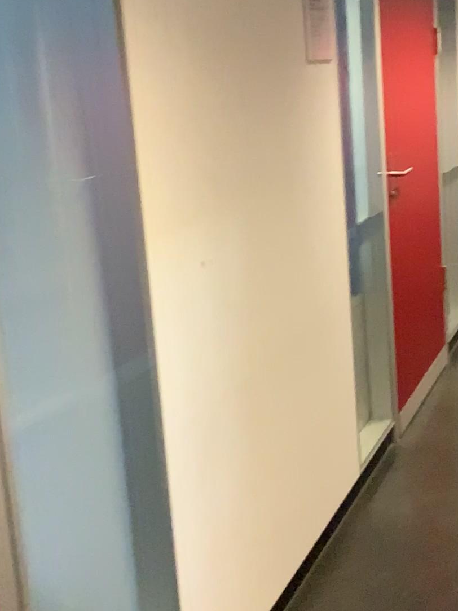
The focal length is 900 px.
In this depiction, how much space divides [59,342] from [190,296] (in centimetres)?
30

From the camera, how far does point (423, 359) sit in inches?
156

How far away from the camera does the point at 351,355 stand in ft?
9.92

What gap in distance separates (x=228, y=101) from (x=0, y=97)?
1.75 ft

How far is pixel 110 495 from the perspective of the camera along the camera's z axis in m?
2.02

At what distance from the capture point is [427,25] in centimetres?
391

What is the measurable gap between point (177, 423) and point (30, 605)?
0.62 meters

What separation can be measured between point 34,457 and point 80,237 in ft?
1.82

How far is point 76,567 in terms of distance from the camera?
83.6 inches

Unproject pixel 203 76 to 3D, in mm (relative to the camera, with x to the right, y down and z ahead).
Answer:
(-58, -515, 1990)

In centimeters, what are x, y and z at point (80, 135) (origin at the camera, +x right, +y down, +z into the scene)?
(-29, -34, 178)

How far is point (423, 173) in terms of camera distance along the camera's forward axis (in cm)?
388

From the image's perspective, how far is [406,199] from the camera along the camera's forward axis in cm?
370

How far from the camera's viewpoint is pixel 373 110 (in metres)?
3.36

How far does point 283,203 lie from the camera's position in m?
2.45

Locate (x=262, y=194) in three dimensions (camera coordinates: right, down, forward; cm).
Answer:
(9, -29, 231)
